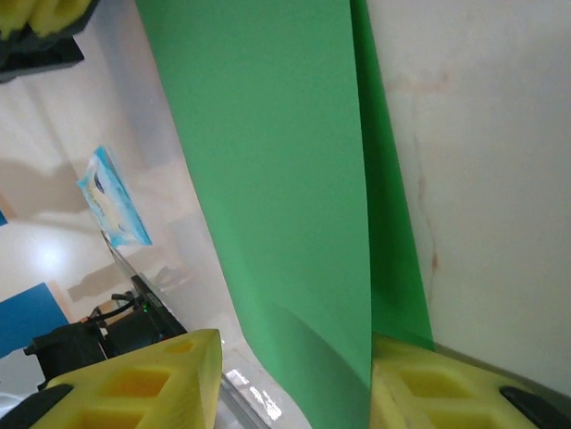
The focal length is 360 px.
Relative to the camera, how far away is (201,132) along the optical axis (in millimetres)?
127

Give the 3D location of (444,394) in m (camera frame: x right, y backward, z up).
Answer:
(0.031, -0.071, -0.035)

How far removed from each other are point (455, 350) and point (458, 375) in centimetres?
1.1

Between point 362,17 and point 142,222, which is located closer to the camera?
point 362,17

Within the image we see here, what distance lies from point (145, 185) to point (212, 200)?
117 millimetres

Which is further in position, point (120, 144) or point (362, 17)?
point (120, 144)

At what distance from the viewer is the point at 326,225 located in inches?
3.36

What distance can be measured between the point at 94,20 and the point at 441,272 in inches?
7.79

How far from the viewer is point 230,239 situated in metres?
0.146

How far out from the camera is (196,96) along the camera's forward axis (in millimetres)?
120

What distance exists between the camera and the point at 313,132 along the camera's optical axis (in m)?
0.078

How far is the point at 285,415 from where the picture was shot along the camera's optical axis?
0.212 metres

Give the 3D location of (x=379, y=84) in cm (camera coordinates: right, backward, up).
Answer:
(1.7, -6.5, 2.3)

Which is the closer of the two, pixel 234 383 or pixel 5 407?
pixel 234 383

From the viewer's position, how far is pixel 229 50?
0.308 ft

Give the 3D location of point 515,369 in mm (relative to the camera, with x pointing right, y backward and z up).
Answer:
(43, -68, -29)

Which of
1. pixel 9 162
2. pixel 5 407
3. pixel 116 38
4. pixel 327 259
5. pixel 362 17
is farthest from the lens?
pixel 9 162

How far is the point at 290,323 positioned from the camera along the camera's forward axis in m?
0.123

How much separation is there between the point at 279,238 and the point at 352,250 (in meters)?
0.033

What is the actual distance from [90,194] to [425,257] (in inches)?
15.44

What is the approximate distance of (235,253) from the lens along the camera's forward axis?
0.483 ft

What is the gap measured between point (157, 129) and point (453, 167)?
0.148 metres

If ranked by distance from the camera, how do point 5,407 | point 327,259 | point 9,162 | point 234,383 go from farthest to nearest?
1. point 9,162
2. point 5,407
3. point 234,383
4. point 327,259
